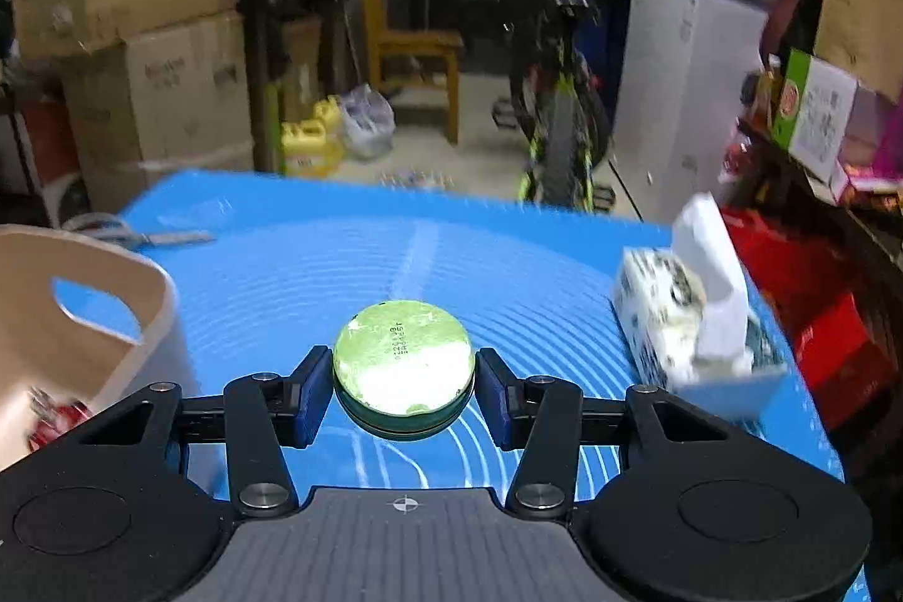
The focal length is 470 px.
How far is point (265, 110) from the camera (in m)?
1.235
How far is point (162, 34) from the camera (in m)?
0.777
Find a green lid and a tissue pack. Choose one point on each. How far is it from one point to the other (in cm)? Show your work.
Green lid: pixel (402, 362), depth ≈ 12.6 cm
Tissue pack: pixel (657, 297), depth ≈ 28.7 cm
Gap in the image plane ≈ 17.2 cm
Depth gap = 28.7 − 12.6 = 16.1 cm
Distance = √(gap in the image plane² + depth gap²) = √(17.2² + 16.1²) = 23.6 cm
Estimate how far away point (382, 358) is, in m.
0.127
